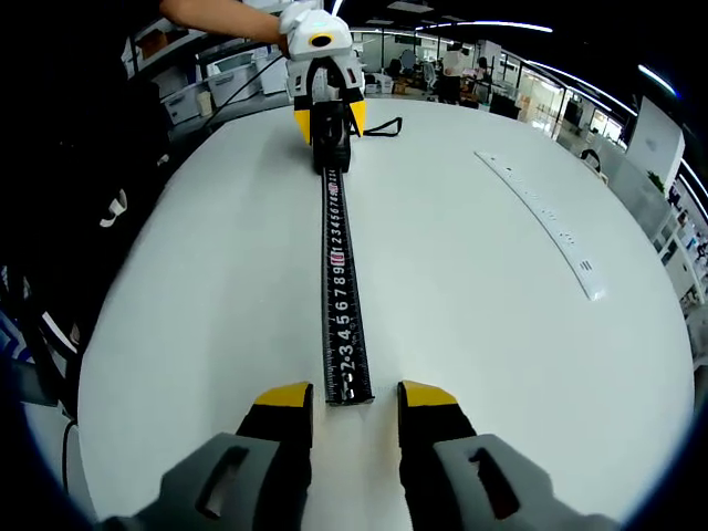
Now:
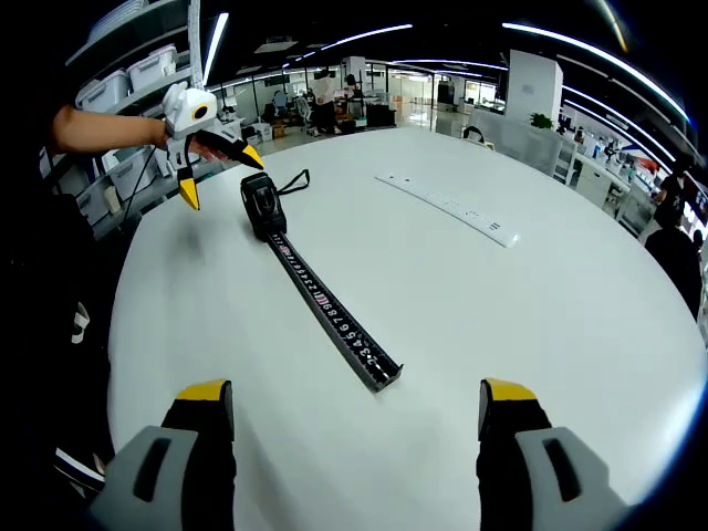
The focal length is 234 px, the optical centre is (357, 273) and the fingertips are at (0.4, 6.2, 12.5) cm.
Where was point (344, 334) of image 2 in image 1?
[335, 315]
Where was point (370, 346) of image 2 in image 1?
[355, 346]
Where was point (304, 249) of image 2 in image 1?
[357, 196]
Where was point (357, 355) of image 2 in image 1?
[333, 350]
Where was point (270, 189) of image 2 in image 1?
[341, 119]
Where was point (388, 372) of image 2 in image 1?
[356, 392]
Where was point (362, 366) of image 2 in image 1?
[329, 368]
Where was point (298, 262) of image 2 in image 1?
[338, 206]
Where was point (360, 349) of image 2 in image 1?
[342, 343]
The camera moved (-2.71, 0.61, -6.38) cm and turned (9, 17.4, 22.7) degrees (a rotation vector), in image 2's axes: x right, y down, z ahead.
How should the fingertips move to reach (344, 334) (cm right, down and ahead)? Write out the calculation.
Same point in image 1: (335, 315)
Lens distortion: small
With the camera's turn undone = (335, 315) rotated by (-9, -17.4, -22.7) degrees = (286, 379)
Parallax in x = 286 - 344 = -58 px
Pixels from centre = 286 - 357 = -71 px
Depth = (focal length × move right - pixels from centre × move ahead) / parallax = (234 × (-2.71) - (-71) × (-6.38)) / (-58) = (-634.14 - 452.98) / (-58) = -1087.12 / (-58) = 18.7 cm
Right of the camera ≈ -1.1 cm
Down from the camera ≈ 5.1 cm
From the fingertips = (right, down, depth) - fingertips = (-1.1, 5.1, 18.7) - (0.4, 6.2, 12.5) = (-1.5, -1.1, 6.2) cm
Between the fingers? no
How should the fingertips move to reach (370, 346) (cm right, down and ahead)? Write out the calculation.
Same point in image 1: (355, 346)
Lens distortion: small
With the camera's turn undone = (355, 346) rotated by (-9, -17.4, -22.7) degrees = (321, 400)
Parallax in y = 400 - 346 = 54 px
Pixels from centre = 400 - 273 = 127 px
Depth = (focal length × move down - pixels from centre × move ahead) / parallax = (234 × 0.61 - 127 × (-6.38)) / 54 = (142.74 - (-810.26)) / 54 = 953 / 54 = 17.6 cm
Right of the camera ≈ 1.0 cm
Down from the camera ≈ 5.8 cm
From the fingertips = (right, down, depth) - fingertips = (1.0, 5.8, 17.6) - (0.4, 6.2, 12.5) = (0.6, -0.4, 5.1) cm
Between the fingers? no
